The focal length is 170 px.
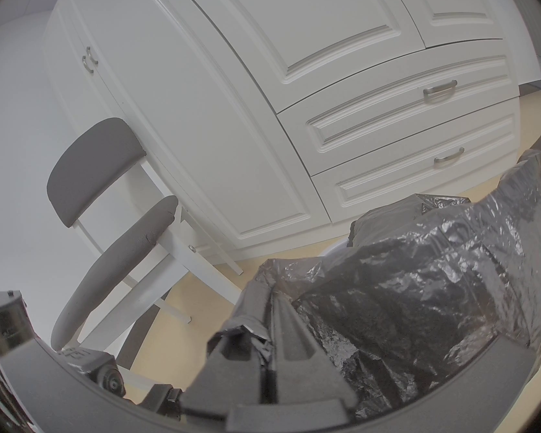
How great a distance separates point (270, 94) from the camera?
0.322 metres

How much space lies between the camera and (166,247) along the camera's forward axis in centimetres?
20.7

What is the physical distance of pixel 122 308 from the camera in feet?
0.600

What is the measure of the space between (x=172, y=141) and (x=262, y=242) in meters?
0.470

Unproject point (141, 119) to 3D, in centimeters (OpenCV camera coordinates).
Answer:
(-40.1, -29.9, 38.9)

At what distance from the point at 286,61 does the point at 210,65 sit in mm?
175

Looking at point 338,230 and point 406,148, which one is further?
point 338,230

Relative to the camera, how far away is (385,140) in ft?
1.101

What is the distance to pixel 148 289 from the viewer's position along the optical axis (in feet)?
0.651

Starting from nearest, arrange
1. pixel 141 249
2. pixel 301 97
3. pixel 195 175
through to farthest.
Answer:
pixel 141 249
pixel 301 97
pixel 195 175

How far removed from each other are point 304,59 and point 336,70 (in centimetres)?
7.1

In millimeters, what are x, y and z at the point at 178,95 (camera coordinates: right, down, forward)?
(-239, -315, 339)

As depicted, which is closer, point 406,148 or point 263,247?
point 406,148

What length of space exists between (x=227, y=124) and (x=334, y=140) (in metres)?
0.268

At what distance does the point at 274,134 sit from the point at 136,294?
16.63 inches

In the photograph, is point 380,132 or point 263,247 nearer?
point 380,132

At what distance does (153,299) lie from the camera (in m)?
0.206

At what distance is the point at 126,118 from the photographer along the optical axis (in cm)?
38.8

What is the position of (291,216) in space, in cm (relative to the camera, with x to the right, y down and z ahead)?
(6.8, 0.0, 54.1)

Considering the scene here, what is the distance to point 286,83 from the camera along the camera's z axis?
0.301 metres

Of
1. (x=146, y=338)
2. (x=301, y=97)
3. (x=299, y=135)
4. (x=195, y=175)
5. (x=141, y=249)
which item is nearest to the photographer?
(x=141, y=249)

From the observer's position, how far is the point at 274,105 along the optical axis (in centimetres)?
33.7

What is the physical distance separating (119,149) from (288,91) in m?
0.513
